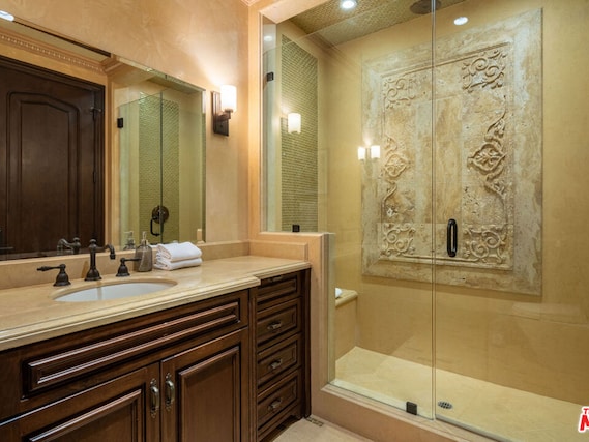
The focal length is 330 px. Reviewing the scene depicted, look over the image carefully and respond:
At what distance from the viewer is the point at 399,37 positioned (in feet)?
8.94

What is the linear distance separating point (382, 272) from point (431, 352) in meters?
0.70

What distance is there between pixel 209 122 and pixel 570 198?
2.41 m

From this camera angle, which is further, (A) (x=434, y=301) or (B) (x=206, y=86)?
(A) (x=434, y=301)

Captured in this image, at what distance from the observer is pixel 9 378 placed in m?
0.80

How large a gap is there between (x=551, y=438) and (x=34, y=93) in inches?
119

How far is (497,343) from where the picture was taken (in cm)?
237

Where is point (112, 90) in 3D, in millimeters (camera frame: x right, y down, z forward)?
(-896, -642, 1617)

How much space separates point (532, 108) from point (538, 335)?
1.57 metres

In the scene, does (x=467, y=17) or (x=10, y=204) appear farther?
(x=467, y=17)

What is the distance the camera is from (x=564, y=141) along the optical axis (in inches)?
84.4

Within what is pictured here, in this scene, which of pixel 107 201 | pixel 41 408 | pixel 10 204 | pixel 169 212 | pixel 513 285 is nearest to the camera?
pixel 41 408

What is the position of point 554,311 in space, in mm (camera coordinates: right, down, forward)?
(1751, 607, 2189)

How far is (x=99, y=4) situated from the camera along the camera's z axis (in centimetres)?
156

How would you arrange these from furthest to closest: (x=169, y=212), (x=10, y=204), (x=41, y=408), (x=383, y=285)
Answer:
1. (x=383, y=285)
2. (x=169, y=212)
3. (x=10, y=204)
4. (x=41, y=408)

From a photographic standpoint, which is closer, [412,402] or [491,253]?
[412,402]

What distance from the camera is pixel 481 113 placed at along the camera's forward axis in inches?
95.6

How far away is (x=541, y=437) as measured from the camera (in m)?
1.76

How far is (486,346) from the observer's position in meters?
2.41

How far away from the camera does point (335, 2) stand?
2443 mm

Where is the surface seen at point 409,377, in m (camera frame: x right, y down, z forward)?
(0.80, 1.09, 2.28)

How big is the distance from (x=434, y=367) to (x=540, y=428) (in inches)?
24.9

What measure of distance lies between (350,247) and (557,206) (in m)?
1.45
